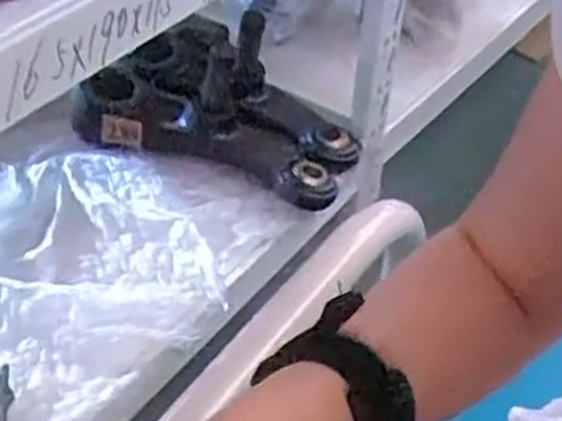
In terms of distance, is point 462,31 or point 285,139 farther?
point 462,31

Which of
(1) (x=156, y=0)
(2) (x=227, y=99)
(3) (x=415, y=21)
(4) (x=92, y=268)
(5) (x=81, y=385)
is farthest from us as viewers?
(3) (x=415, y=21)

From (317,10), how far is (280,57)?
0.068 m

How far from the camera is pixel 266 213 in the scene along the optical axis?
87.9 centimetres

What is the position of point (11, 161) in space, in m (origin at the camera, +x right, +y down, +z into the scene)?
(-0.287, -0.052, 0.913)

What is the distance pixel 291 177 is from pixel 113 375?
10.72 inches

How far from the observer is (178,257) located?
0.845 meters

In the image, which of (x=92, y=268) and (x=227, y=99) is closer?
(x=92, y=268)

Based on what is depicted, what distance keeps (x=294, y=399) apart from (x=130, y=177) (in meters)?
0.653

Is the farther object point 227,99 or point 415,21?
point 415,21

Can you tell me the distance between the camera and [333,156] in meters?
0.934

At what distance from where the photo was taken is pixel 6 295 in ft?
2.545

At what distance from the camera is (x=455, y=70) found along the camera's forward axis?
107.9 cm

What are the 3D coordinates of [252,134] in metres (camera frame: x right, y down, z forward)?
(-0.032, -0.084, 0.951)

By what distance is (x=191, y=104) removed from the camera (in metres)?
0.917

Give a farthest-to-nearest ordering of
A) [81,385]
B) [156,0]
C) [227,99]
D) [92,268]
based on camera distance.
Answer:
[227,99]
[92,268]
[81,385]
[156,0]

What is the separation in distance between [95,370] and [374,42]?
0.424 m

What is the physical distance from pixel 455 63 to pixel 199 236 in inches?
17.01

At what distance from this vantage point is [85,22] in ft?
1.659

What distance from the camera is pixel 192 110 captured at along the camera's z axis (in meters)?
0.920

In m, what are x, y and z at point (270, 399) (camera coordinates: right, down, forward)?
(-0.004, 0.063, 0.289)

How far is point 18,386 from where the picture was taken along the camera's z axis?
0.722 m

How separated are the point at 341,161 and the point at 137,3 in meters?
0.450
